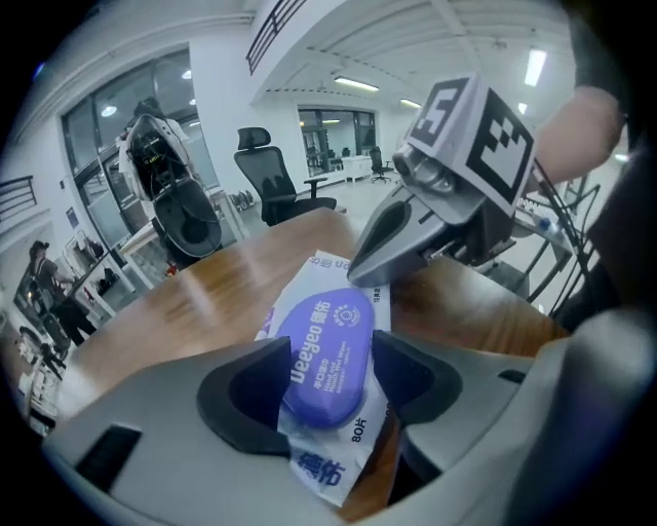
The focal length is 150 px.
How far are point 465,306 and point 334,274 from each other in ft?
0.535

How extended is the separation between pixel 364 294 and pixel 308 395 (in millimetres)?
98

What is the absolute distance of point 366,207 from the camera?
2.928 m

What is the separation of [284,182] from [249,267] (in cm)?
126.5

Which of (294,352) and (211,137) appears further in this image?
(211,137)

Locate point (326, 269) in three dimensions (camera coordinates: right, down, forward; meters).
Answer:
(-0.003, 0.010, 0.176)

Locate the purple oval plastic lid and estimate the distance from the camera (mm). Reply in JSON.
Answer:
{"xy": [326, 345], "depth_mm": 98}

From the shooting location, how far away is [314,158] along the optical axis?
162.76 inches

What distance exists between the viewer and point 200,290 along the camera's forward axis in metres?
0.218

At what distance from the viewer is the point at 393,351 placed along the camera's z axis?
0.220 ft

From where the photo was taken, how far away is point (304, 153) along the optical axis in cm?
361.0

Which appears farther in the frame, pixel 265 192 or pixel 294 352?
pixel 265 192

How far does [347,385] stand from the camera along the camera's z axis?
81 mm

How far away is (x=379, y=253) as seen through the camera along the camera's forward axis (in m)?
0.133

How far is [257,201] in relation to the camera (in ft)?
10.714

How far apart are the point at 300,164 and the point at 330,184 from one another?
1.156 m

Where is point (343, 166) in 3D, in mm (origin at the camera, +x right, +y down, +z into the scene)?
(450, -3061, 4549)

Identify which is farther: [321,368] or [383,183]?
[383,183]
